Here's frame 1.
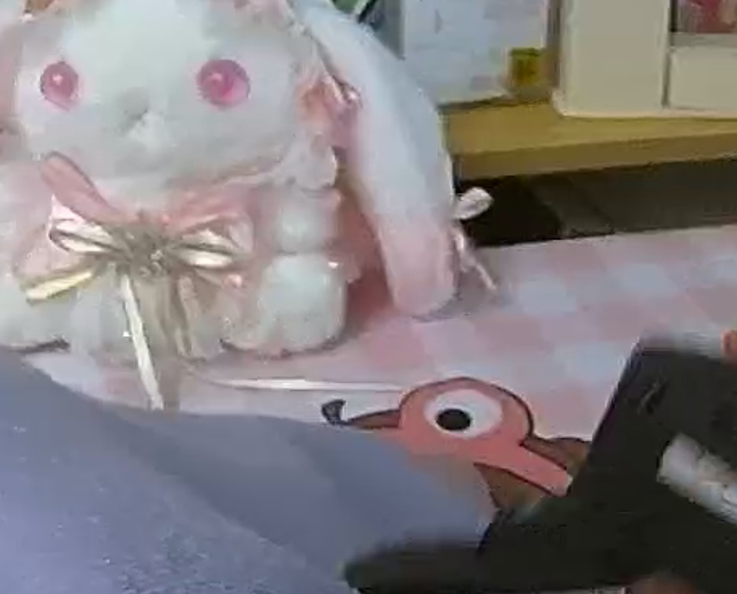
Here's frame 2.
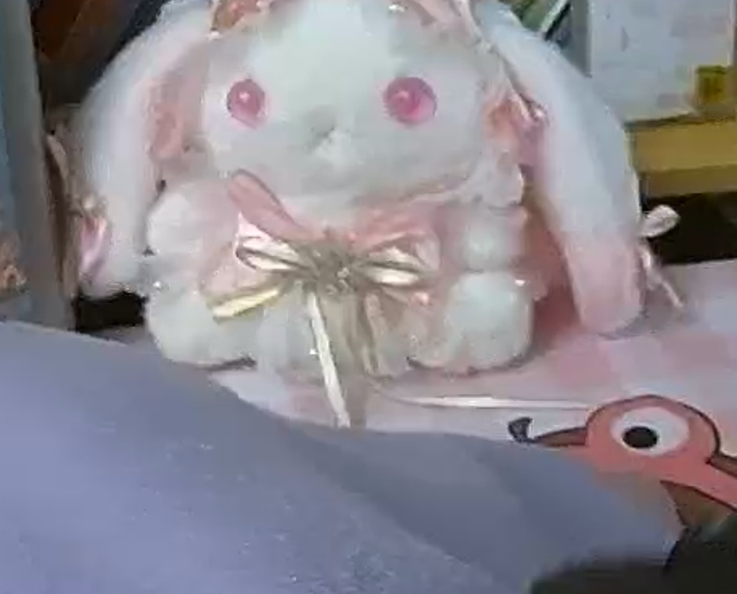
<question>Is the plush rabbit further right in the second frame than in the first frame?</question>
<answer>yes</answer>
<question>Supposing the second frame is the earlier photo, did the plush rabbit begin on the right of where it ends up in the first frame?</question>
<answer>yes</answer>
